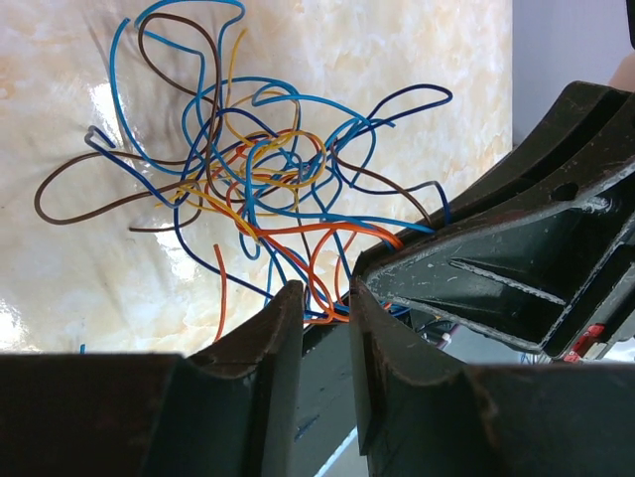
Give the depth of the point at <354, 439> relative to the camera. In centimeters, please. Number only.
37.2
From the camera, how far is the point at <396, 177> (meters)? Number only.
0.354
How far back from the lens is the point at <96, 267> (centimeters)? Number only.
18.8
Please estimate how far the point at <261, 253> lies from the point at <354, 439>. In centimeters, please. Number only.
22.7
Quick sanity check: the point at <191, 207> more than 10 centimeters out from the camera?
yes
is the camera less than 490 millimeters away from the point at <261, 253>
yes
